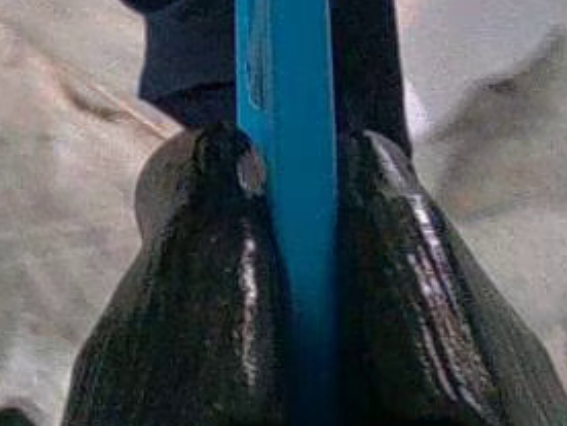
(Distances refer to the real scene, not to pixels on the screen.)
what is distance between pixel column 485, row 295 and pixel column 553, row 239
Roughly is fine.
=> 76 centimetres
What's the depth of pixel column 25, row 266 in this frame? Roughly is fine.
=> 81 centimetres
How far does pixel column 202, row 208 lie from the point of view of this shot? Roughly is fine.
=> 7 centimetres
